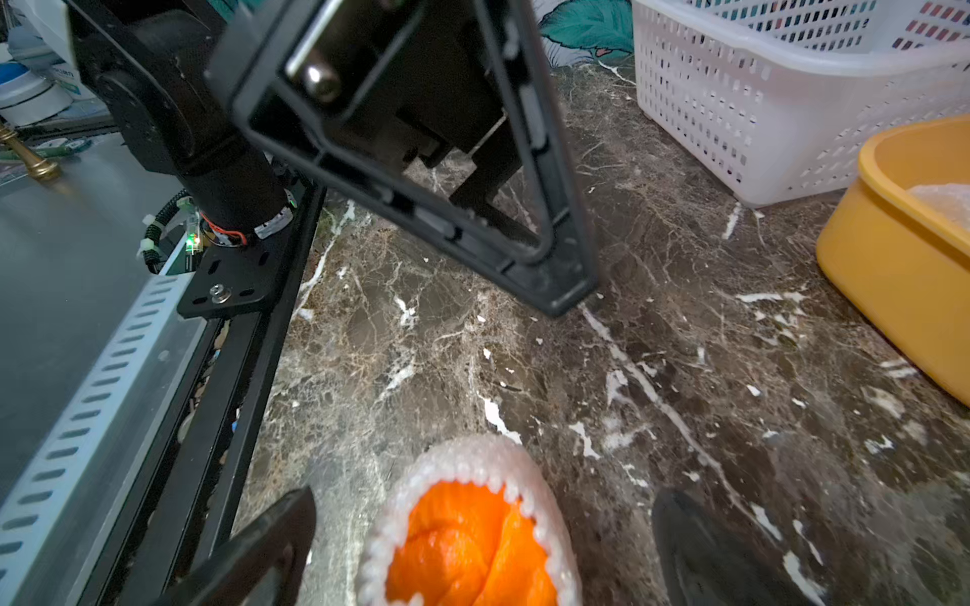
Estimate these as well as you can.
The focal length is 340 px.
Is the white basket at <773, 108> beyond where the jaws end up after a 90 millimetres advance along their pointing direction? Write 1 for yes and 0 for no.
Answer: 1
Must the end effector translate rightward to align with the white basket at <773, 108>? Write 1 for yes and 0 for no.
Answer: 1
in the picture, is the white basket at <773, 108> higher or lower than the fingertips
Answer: higher
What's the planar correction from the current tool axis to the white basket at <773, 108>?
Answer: right 177 millimetres and up 99 millimetres
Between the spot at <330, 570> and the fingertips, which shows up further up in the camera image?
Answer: the fingertips
